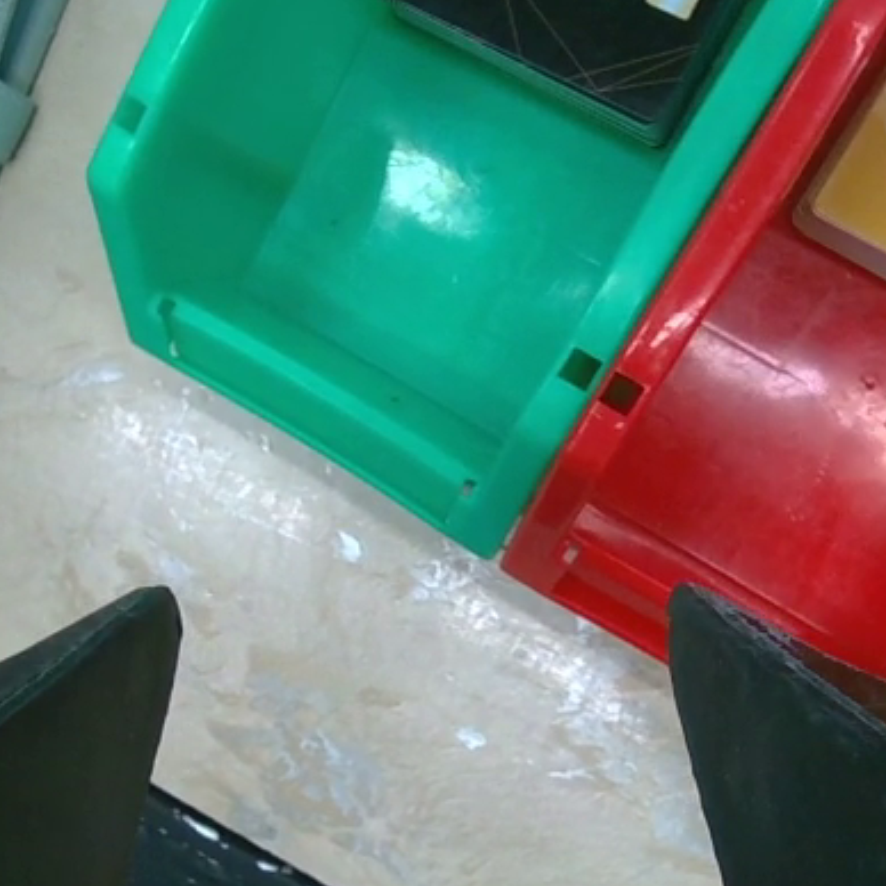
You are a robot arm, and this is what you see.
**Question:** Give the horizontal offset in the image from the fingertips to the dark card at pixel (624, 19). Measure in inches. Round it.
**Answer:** right by 2 in

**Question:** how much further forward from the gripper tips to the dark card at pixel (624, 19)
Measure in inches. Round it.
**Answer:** about 6 in

